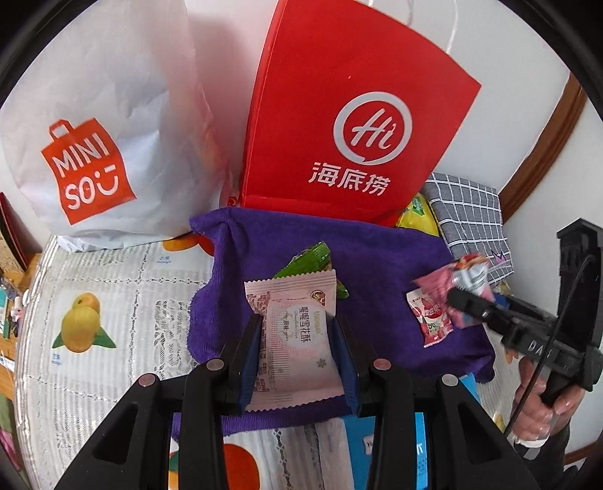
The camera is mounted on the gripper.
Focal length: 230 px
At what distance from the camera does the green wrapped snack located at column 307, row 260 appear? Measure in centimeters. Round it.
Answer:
approximately 20 cm
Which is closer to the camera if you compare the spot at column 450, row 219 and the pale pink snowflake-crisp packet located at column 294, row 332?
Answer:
the pale pink snowflake-crisp packet located at column 294, row 332
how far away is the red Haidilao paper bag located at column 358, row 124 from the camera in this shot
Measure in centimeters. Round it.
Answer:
approximately 18 cm
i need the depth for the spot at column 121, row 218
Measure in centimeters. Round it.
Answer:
approximately 17 cm
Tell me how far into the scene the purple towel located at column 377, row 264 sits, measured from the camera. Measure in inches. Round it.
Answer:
approximately 12 in
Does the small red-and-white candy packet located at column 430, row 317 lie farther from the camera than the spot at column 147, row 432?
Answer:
yes
